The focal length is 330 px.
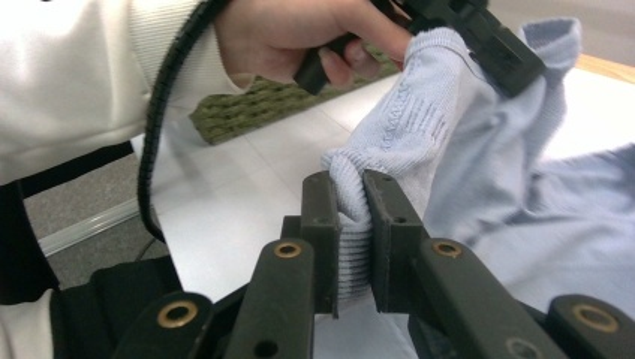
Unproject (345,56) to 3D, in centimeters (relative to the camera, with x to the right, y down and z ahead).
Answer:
(1.8, -8.0, 21.1)

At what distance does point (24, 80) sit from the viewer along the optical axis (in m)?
0.20

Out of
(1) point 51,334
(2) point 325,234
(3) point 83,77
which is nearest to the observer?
(2) point 325,234

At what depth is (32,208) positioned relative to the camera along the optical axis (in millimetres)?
1248

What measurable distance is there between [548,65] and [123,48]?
0.26 metres

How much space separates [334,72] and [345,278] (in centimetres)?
16.0

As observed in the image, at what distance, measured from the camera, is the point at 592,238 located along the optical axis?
205 mm

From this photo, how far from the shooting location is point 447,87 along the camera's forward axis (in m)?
0.12

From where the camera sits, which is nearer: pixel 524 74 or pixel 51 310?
pixel 524 74

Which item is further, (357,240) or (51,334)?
(51,334)

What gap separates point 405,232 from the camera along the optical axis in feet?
0.24

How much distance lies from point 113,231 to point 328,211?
1.28m

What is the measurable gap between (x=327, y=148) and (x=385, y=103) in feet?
0.67

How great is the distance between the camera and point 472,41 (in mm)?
180

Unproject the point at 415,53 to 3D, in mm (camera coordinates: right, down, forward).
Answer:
(40, -51, 131)

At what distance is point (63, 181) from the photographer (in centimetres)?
113.7

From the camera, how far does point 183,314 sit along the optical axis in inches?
2.28
